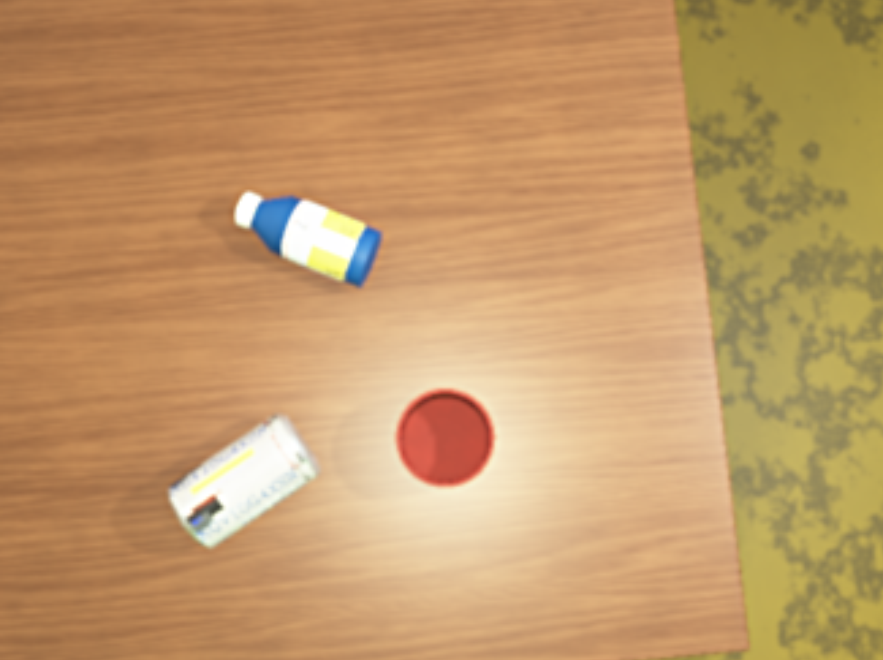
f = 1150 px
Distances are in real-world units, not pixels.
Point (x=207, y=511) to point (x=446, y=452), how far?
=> 0.219 m
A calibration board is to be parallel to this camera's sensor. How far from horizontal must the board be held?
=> 7 deg
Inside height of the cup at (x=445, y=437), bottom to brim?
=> 0.057 m
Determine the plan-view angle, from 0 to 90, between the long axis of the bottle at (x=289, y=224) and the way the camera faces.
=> 66 deg
